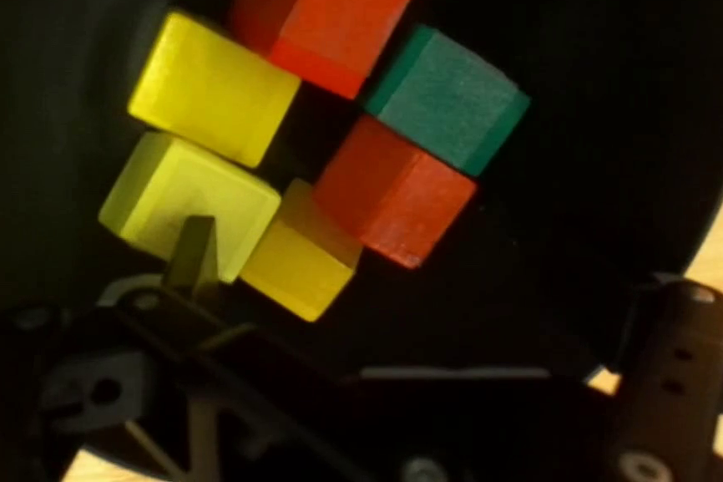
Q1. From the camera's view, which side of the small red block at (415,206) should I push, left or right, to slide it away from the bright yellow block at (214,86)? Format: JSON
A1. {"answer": "left"}

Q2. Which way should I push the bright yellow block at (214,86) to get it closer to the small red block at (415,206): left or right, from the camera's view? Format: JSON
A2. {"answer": "right"}

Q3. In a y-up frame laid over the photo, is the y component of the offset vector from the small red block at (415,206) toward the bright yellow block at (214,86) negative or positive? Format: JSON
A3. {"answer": "positive"}

